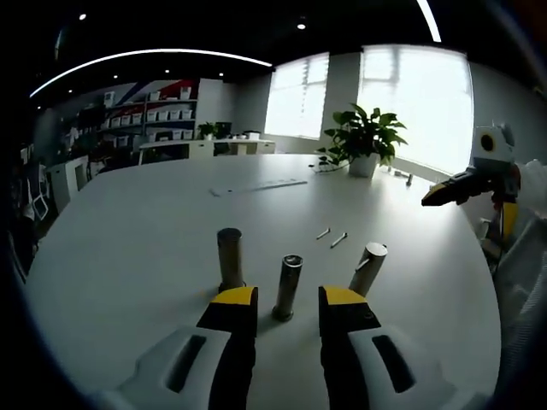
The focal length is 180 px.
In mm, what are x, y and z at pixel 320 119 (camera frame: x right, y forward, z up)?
(626, 2925, 1612)

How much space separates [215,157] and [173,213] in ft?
2.223

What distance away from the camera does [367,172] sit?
0.798m

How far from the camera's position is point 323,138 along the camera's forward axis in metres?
2.922

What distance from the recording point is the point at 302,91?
3.106 metres

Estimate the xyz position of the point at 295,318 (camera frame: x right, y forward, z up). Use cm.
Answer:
(0.8, 13.6, -9.4)

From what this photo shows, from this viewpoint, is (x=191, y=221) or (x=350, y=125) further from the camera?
(x=350, y=125)

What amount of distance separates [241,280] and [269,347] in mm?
64

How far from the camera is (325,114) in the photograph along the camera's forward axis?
9.013ft

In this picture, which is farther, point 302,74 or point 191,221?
point 302,74

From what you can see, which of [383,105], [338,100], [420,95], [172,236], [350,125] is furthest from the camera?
[338,100]

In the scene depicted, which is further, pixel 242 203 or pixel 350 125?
pixel 350 125

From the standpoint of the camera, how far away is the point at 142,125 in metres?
3.213

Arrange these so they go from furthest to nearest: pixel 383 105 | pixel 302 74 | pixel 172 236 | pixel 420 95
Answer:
1. pixel 302 74
2. pixel 383 105
3. pixel 420 95
4. pixel 172 236

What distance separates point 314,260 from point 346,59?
3.349 meters

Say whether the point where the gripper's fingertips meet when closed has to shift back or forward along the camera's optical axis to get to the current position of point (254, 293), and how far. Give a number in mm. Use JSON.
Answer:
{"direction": "back", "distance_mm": 19}

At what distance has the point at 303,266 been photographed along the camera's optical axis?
20.3cm

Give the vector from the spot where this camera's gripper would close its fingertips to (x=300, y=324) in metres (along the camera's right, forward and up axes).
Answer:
(0.009, 0.015, -0.038)

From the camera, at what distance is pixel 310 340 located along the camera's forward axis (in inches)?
4.54

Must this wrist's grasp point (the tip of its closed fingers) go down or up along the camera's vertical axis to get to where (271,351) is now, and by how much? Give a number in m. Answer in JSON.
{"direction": "down", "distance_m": 0.047}

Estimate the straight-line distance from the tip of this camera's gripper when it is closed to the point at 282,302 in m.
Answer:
0.016

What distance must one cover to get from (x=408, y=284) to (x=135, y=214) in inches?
17.46

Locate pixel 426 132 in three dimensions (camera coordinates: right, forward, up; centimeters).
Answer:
(180.4, 166.4, 98.4)

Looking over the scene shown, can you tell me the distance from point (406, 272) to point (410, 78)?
110.39 inches

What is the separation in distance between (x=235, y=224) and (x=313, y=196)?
0.234 meters

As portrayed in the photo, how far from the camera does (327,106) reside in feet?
8.766

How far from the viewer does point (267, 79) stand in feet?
12.637
